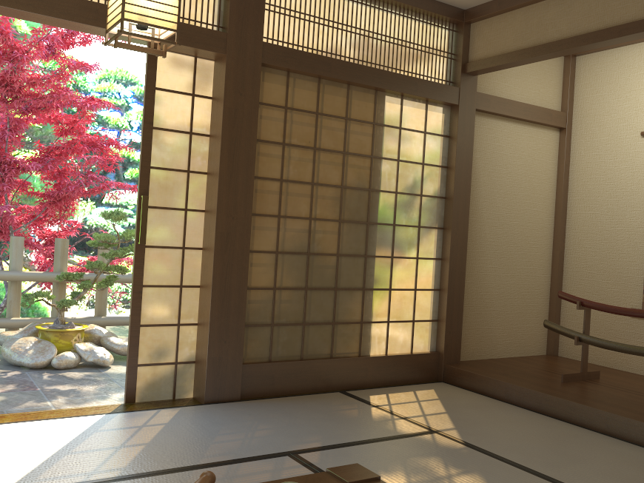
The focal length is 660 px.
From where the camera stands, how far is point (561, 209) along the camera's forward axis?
602cm

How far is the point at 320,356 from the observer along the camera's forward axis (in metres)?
4.76

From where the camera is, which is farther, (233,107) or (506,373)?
(506,373)

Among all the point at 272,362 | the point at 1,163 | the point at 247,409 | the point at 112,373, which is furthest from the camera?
the point at 1,163

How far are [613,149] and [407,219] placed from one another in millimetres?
2031

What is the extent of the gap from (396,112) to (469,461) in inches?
106

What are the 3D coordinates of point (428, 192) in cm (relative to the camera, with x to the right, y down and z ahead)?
(86, -39, 525)

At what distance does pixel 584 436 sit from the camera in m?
3.99

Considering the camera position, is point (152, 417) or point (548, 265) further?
point (548, 265)

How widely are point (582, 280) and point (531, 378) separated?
1.36 meters

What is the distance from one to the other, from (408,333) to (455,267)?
2.17ft

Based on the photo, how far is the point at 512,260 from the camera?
5795 mm

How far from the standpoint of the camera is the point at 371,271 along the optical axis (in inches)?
196

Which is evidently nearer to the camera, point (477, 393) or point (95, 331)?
point (477, 393)

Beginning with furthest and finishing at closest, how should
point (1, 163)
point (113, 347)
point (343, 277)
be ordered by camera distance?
point (1, 163) → point (113, 347) → point (343, 277)

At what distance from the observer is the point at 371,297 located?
16.4 ft

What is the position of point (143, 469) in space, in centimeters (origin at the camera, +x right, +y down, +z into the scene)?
(-81, 104, 301)

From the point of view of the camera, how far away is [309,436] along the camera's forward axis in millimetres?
3643

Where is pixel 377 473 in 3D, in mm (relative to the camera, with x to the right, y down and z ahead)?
(266, 1104, 3159)

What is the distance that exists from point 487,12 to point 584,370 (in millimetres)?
2841

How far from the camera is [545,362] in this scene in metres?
5.71

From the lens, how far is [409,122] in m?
5.11

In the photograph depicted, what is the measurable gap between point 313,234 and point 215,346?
3.50ft
